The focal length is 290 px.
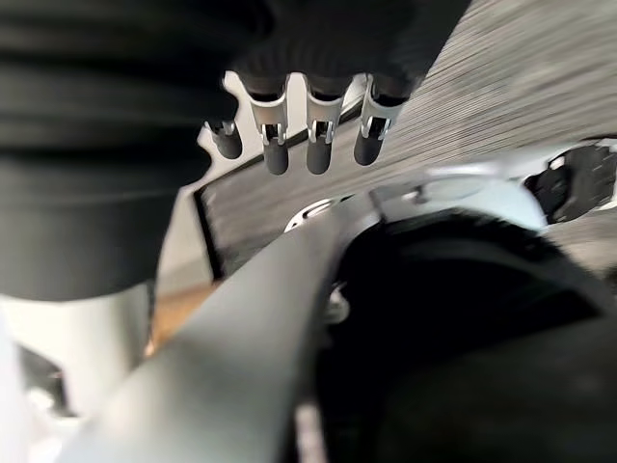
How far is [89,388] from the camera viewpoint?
4.31 inches

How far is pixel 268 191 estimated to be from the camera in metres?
0.79

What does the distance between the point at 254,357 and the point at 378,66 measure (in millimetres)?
79

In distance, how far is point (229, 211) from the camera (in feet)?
2.88

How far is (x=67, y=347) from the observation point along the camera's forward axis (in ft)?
0.32

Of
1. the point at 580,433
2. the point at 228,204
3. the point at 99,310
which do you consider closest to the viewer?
the point at 580,433

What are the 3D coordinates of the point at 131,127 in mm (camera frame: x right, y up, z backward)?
(-30, 21, -52)

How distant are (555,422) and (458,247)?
77mm

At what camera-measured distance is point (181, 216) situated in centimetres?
92.1

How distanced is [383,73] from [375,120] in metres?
0.05

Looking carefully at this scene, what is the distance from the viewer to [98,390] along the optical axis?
0.11m

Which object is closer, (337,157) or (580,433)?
(580,433)

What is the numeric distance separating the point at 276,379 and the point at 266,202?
744 millimetres

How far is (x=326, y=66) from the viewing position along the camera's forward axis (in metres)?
0.06

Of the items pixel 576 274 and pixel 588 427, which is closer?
pixel 588 427

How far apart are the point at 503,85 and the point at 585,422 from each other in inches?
23.26

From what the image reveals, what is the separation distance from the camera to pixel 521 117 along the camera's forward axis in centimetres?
48.0

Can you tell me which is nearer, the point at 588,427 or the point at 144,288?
the point at 588,427

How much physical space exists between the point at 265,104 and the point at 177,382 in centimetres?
10.7

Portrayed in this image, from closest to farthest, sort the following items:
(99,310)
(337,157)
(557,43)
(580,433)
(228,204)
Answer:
(580,433), (99,310), (557,43), (337,157), (228,204)

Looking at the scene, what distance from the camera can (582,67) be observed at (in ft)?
1.41

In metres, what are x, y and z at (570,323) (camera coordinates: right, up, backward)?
(0.087, -0.026, -0.093)

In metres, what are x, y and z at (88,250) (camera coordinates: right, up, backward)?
(-0.056, -0.002, -0.077)
